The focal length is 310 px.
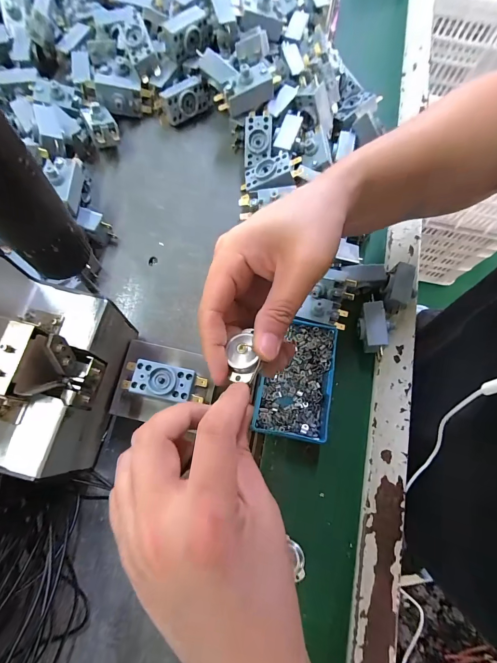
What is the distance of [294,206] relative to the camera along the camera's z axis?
0.637 feet

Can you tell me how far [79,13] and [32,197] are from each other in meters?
0.405

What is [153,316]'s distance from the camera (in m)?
0.295

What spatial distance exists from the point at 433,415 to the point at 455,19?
36.34 inches

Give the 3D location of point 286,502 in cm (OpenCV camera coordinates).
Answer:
(3.4, 16.2, 27.3)

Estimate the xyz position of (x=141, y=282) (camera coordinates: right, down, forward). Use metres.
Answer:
(-0.108, -0.046, 0.308)

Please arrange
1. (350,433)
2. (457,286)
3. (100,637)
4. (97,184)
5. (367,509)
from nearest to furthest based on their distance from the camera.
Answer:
(100,637) → (367,509) → (350,433) → (97,184) → (457,286)

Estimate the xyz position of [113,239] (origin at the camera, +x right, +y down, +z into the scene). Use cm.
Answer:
(-14.1, -9.1, 32.0)

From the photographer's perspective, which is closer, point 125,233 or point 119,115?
point 125,233

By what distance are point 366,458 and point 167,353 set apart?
0.705 feet

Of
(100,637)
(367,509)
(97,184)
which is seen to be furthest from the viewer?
(97,184)

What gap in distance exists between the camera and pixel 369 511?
0.897 ft

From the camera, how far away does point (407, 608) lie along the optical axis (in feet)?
2.146

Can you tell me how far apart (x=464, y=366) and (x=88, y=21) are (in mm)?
559

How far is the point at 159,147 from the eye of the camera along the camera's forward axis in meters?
0.360

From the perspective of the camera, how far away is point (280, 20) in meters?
0.368

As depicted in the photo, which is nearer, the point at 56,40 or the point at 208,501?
the point at 208,501

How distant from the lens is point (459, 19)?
2.519ft

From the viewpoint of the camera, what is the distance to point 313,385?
0.306 m

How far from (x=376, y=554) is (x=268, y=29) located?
54.2 centimetres

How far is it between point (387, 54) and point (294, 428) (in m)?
0.605

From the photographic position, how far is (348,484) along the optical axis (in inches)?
11.21

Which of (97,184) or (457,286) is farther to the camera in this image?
(457,286)
